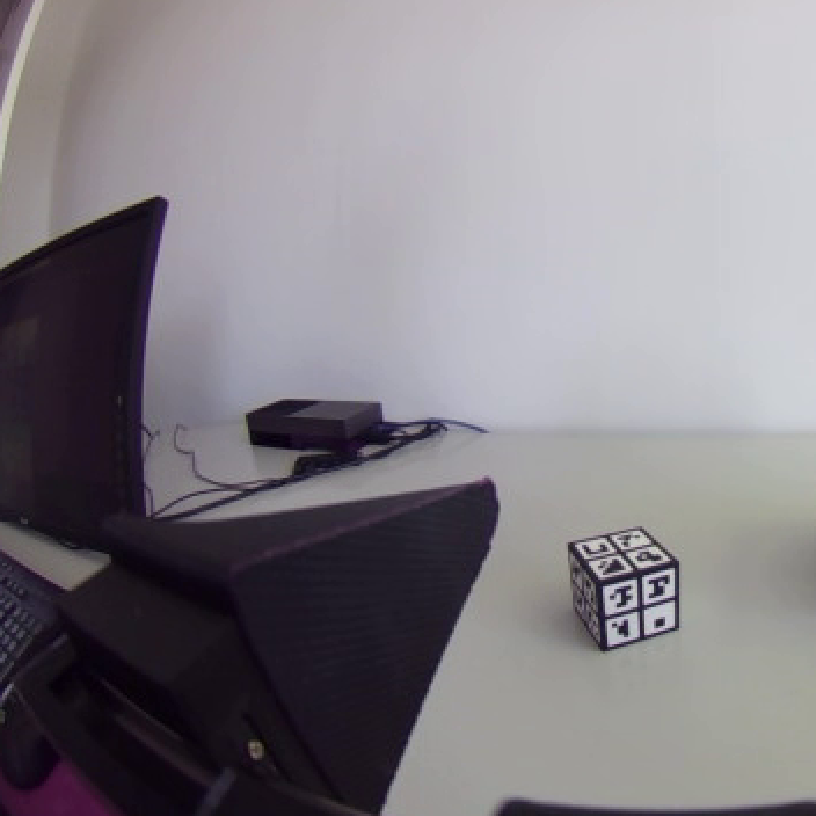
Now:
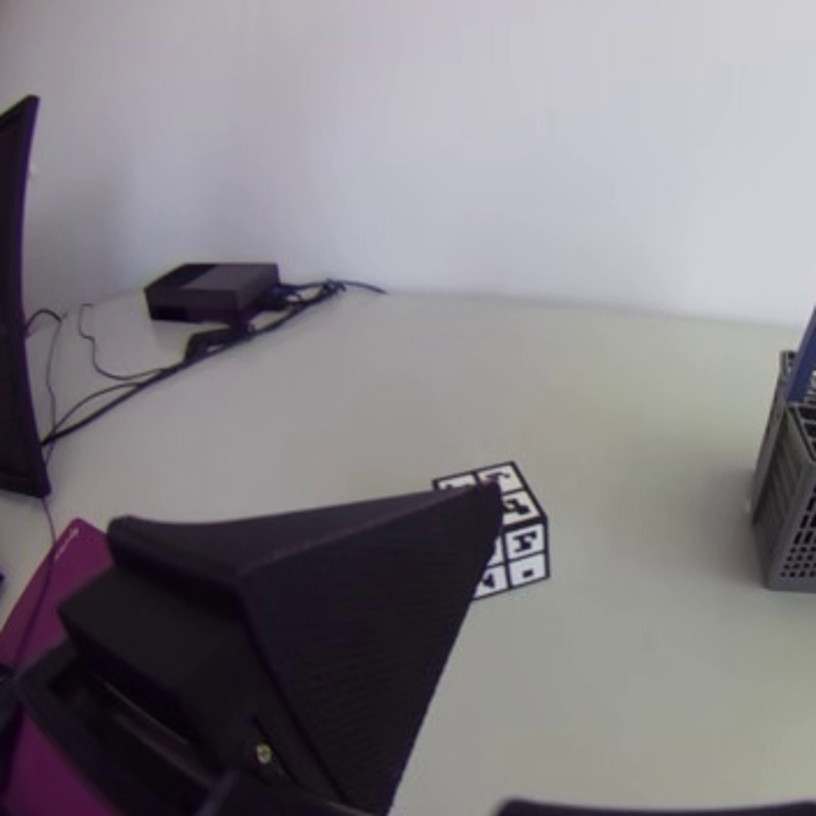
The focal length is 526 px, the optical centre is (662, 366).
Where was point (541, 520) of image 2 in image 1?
[672, 564]
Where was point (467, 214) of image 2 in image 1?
[560, 355]
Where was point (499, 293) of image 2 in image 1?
[595, 427]
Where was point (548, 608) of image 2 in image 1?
[678, 652]
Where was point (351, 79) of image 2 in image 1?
[444, 235]
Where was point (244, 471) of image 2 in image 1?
hidden
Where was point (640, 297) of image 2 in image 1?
[726, 420]
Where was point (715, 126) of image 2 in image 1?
[772, 254]
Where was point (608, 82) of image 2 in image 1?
[675, 226]
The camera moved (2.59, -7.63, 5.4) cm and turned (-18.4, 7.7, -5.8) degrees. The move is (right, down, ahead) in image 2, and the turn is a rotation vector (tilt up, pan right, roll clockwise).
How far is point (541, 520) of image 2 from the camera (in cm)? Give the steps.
In image 1: (672, 564)
Lens distortion: too large to triangulate
Estimated depth ≈ 30.7 cm
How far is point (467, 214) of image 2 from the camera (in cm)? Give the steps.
In image 1: (560, 355)
Lens distortion: too large to triangulate
Estimated depth ≈ 67.9 cm
